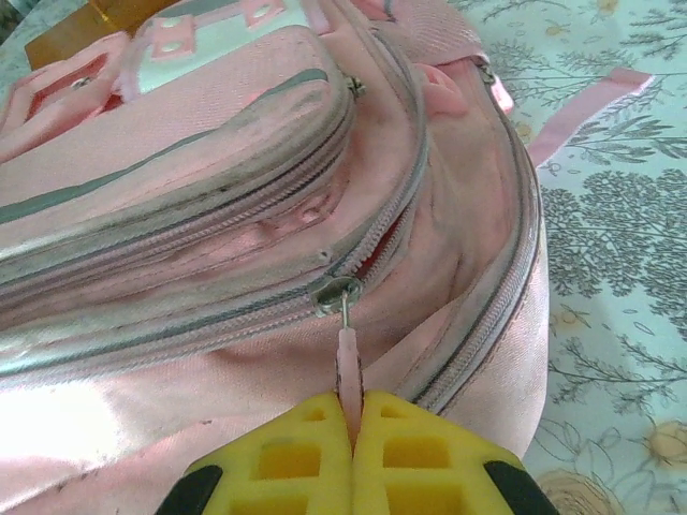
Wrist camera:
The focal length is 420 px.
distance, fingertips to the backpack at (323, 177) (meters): 0.071
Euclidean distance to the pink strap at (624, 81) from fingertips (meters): 0.297
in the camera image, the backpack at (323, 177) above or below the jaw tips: above
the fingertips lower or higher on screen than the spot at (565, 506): higher
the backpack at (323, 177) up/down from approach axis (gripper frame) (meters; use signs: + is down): -0.039
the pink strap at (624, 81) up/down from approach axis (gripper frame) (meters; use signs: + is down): -0.062
